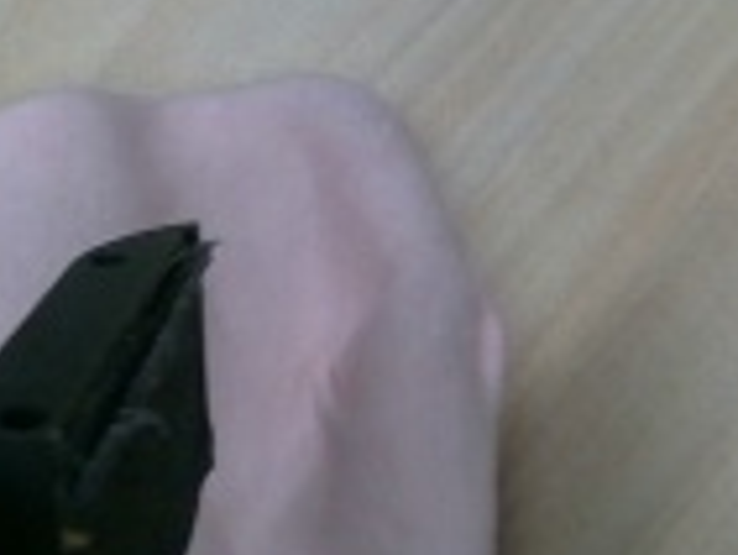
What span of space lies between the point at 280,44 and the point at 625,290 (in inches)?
2.19

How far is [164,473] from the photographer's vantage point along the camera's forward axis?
8.9cm

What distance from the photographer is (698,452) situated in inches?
5.28

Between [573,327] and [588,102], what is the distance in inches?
1.17

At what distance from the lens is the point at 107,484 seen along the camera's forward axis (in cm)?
7.4

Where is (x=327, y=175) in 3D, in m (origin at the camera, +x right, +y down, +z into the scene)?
(-0.005, -0.013, 0.145)

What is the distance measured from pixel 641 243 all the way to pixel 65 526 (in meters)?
0.090

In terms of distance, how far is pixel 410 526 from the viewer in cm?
13.5

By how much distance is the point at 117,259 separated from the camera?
9.6 cm

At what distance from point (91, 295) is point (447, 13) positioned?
0.257 ft

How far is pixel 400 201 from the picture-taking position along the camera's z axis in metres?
0.143

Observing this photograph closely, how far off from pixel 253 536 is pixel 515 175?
55 mm

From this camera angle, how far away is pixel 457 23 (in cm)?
15.0

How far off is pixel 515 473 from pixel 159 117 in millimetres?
64

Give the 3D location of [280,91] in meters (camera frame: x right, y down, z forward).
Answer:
(-0.011, -0.024, 0.148)

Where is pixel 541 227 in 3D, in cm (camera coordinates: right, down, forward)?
(2.2, -0.6, 14.2)

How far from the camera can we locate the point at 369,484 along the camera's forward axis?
137 mm

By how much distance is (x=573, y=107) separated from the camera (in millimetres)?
145
